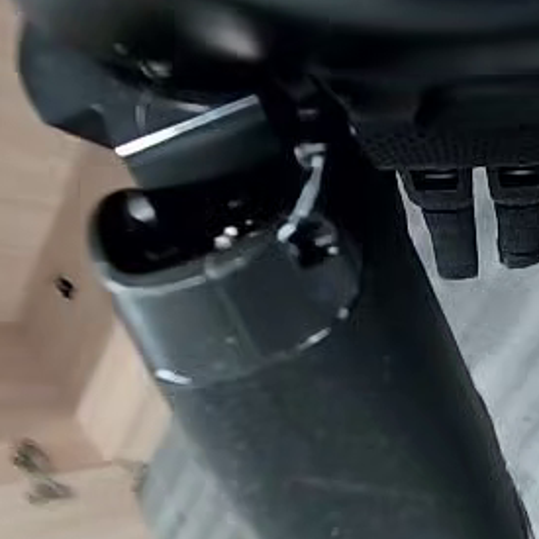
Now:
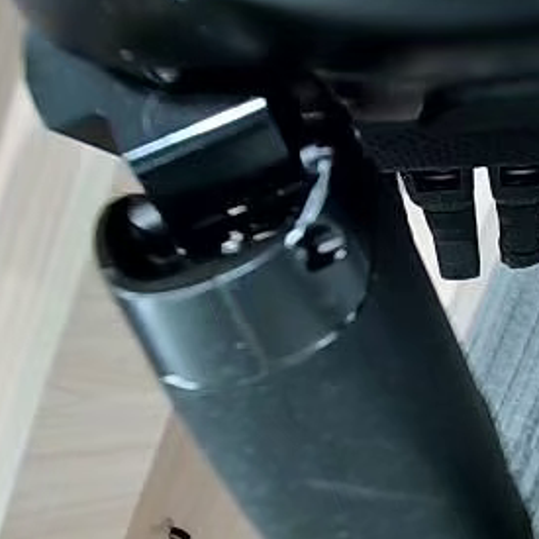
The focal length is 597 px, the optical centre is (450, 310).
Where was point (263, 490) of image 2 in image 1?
on the gripper
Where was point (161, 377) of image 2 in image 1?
on the gripper
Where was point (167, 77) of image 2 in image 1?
on the gripper
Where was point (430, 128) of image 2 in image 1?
on the gripper
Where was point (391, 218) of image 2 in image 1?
on the gripper
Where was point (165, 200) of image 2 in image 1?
on the gripper
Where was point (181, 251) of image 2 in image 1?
on the gripper
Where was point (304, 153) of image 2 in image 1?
on the gripper
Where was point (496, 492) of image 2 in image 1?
on the gripper
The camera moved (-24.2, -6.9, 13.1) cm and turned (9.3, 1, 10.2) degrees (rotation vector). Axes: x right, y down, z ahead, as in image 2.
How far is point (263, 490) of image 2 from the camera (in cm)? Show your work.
Same point in image 1: it moves with the camera, so can't triangulate
Estimated depth ≈ 6.8 cm
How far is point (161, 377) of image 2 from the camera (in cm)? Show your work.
Same point in image 1: it moves with the camera, so can't triangulate
Estimated depth ≈ 6.2 cm
